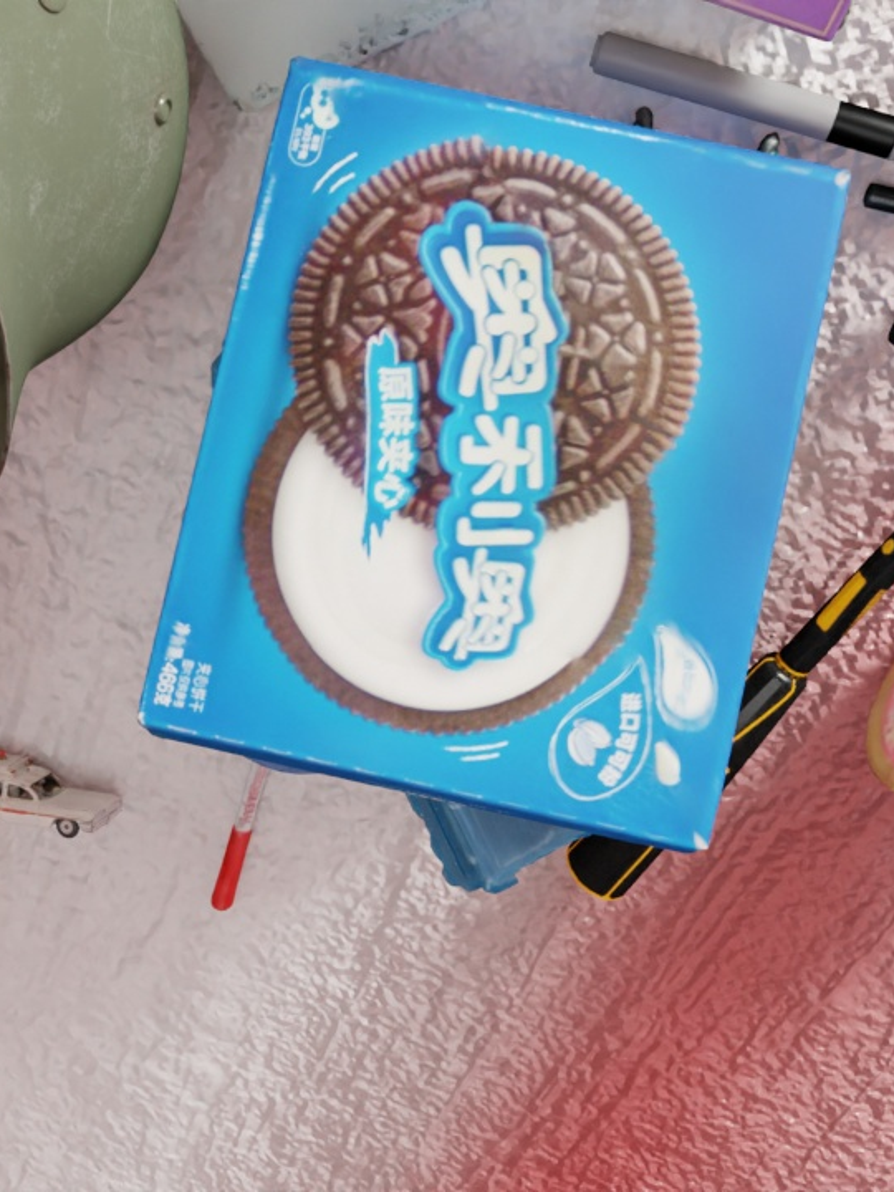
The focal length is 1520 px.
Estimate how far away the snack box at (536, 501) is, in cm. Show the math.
Edge pixels: (551, 109), (406, 793)
True span ~ 24.3 cm
Span in the image = sqrt((551 - 406)**2 + (793 - 109)**2) = 699 px
Depth = focal length * true span / span in the image = 1520 * 24.3 / 699 = 52.8 cm
